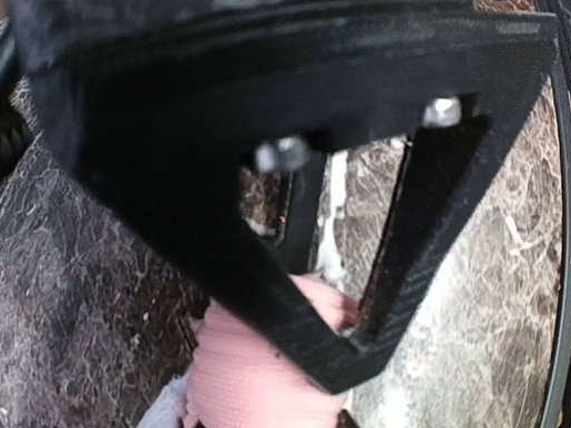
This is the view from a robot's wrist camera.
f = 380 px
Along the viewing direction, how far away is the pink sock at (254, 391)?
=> 7.0 centimetres
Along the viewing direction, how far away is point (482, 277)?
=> 12.5 centimetres
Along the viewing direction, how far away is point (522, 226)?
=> 13.1 centimetres
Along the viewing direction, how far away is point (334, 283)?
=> 12.5 centimetres
